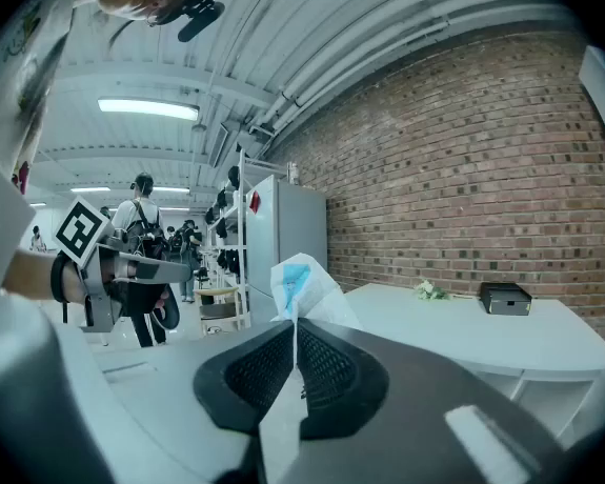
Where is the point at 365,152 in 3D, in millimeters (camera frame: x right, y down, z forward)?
(502, -712, 1120)

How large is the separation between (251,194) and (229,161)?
81.83 inches

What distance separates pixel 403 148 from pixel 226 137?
2.275 m

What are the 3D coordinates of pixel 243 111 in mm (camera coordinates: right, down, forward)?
(-817, -1847, 1786)

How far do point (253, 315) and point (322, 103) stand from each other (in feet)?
7.556

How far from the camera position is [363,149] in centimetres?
113.0

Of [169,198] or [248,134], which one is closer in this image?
[248,134]

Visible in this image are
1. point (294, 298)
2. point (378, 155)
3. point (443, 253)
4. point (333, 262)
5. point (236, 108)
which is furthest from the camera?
point (236, 108)

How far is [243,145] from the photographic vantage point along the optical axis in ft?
6.841

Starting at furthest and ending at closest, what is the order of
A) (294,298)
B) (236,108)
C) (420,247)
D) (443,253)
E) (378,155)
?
(236,108) > (378,155) > (420,247) > (443,253) > (294,298)

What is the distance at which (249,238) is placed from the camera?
1.322 metres

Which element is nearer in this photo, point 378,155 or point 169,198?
point 378,155

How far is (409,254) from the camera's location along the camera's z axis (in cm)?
91.4

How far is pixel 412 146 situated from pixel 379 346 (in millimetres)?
1242

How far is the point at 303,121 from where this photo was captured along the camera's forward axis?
5.528 feet

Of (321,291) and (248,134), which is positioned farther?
(248,134)

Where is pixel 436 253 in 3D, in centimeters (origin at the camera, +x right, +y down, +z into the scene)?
(79.3, 6.4, 78.7)

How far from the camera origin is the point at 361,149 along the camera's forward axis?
1.145 m

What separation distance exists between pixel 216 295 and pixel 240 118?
2395 mm

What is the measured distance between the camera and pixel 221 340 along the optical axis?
0.072 metres

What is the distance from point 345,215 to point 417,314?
3.004 ft

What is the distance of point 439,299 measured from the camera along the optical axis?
0.664m

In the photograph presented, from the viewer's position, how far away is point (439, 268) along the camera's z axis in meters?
0.771
